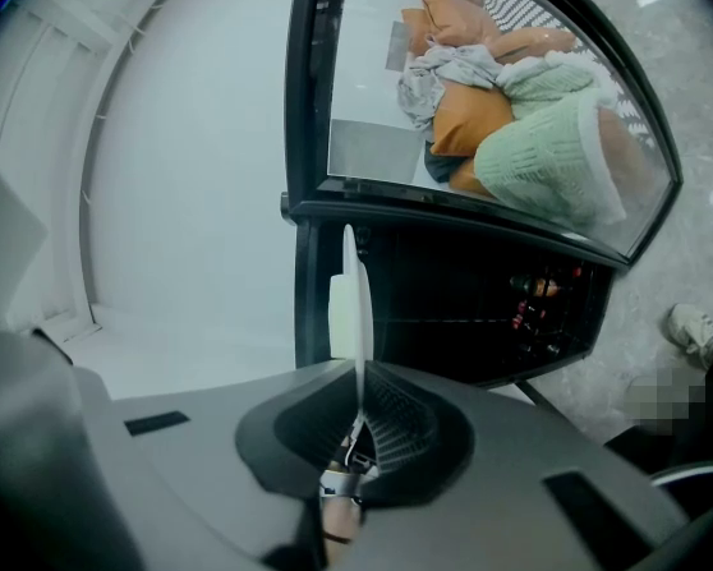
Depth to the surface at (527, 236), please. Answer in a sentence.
The surface at (527, 236) is at a depth of 8.7 inches.
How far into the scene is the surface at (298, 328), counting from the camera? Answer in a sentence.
From the viewpoint of this photo, the surface at (298, 328) is 12.4 inches away.
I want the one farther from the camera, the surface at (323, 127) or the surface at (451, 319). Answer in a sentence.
Of the surface at (323, 127) and the surface at (451, 319), the camera is farther from the surface at (451, 319).
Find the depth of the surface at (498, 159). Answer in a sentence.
The z-distance from the camera to the surface at (498, 159) is 14.9 inches.
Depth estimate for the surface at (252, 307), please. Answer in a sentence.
The range from the camera to the surface at (252, 307) is 31.1 inches.
